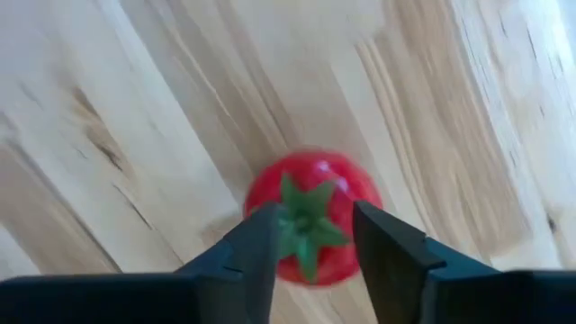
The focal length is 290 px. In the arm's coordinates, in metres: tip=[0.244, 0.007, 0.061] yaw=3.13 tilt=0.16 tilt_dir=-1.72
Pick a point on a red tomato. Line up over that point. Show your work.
Red tomato: pixel (310, 220)
Going straight down, the gripper lands at: (318, 203)
Error right in the picture ≈ -0.003 m
Error up in the picture ≈ -0.006 m
Picture right, in the arm's axes = (cos(yaw), sin(yaw)) = (cos(3.13), sin(3.13)) = (-1.000, 0.012)
Picture up, in the arm's axes = (-sin(yaw), cos(yaw)) = (-0.012, -1.000)
Move = error right × picture right + error up × picture up = -0.003 × (-1.000, 0.012) + (-0.006) × (-0.012, -1.000) = (0.003, 0.006) m
New position = tip + move = (0.244, 0.007) + (0.003, 0.006) = (0.247, 0.013) m
Distance to move = √(0.003² + 0.006²) = 0.007 m
Already lined up (within 0.02 m)? 0.007 < 0.02, so yes
